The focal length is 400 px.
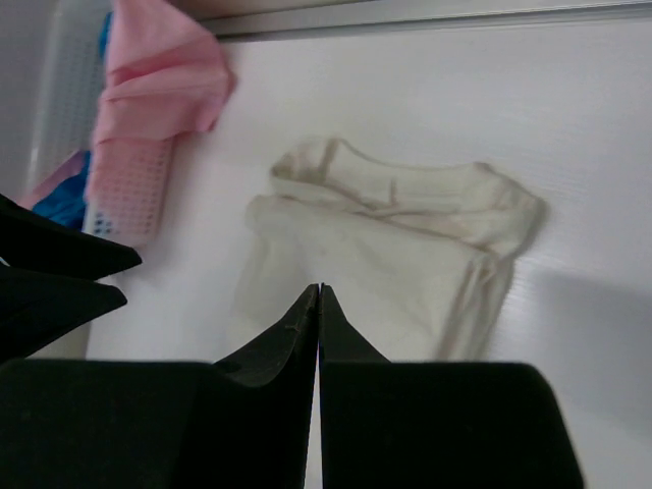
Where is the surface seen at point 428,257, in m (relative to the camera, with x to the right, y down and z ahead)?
(0.065, 0.011, 0.277)

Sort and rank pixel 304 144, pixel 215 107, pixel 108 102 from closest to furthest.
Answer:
pixel 304 144, pixel 108 102, pixel 215 107

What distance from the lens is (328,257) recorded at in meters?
0.327

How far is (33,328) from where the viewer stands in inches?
8.61

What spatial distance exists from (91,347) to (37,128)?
1.194 ft

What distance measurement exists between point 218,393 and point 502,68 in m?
0.306

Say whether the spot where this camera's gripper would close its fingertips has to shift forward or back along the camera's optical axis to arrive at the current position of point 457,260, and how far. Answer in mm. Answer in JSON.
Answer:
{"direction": "forward", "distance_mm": 116}

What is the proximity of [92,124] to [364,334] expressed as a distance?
23.10 inches

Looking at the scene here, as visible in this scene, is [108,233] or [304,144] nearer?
[304,144]

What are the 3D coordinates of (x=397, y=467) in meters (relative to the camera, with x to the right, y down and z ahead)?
(0.005, 0.016, 0.029)

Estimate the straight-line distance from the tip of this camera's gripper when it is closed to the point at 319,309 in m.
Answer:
0.031

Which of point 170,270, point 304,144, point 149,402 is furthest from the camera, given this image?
point 170,270

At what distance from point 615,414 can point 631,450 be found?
0.020 metres

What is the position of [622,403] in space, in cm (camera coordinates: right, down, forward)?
(16.6, 9.4, 22.8)

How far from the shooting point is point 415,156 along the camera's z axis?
0.318m

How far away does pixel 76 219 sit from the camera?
1.642ft

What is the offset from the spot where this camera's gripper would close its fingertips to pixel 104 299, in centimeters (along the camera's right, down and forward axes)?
(-12.5, 1.3, 7.5)

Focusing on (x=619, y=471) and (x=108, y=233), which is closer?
(x=619, y=471)

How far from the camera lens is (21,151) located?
0.601 meters

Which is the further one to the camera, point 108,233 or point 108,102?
point 108,233

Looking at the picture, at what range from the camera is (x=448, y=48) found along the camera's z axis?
305mm

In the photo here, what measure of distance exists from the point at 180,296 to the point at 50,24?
0.458 meters

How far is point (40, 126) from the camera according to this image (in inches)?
23.61

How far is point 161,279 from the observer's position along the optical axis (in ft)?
1.793

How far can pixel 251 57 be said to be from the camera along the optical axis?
1.483 feet

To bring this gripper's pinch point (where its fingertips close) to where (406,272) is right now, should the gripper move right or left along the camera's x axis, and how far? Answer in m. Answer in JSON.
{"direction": "right", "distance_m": 0.057}

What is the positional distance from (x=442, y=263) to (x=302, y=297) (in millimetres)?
161
